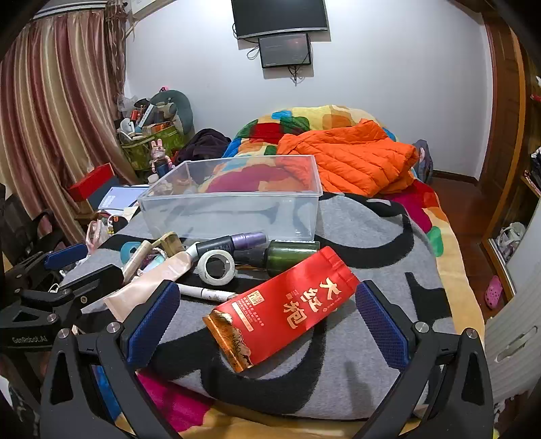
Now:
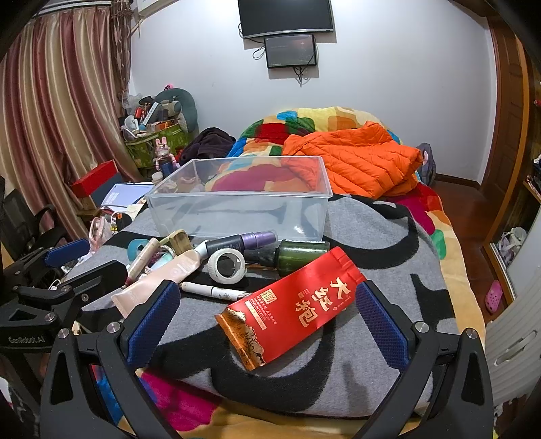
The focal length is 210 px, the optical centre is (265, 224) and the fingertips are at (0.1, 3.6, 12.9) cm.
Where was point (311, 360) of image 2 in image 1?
[301, 362]
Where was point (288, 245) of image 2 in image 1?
[277, 245]
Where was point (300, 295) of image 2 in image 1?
[289, 296]
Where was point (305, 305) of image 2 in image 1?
[294, 306]
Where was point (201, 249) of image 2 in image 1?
[192, 250]
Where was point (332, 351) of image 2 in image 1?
[322, 353]
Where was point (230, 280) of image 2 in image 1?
[220, 281]
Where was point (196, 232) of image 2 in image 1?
[188, 233]
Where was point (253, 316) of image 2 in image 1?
[239, 318]
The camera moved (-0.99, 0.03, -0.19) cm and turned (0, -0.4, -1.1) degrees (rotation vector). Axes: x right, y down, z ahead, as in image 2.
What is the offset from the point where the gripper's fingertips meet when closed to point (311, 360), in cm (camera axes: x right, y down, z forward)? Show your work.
Same point in image 1: (301, 362)
Lens distortion: too large to triangulate
Depth ≈ 14.3 cm
Right of the camera ≈ 3.8 cm
Down from the camera ≈ 11.3 cm
Offset = (right, down, depth) - fingertips = (3.8, 11.3, 14.3) - (0.1, 3.6, 12.9) = (3.7, 7.7, 1.4) cm
Between the fingers? no
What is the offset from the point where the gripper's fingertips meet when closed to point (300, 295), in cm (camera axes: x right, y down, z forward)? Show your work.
Same point in image 1: (289, 296)
Lens distortion: too large to triangulate
Depth ≈ 16.8 cm
Right of the camera ≈ 2.9 cm
Down from the camera ≈ 6.0 cm
Offset = (right, down, depth) - fingertips = (2.9, 6.0, 16.8) - (0.1, 3.6, 12.9) = (2.8, 2.4, 3.9) cm
Between the fingers? no
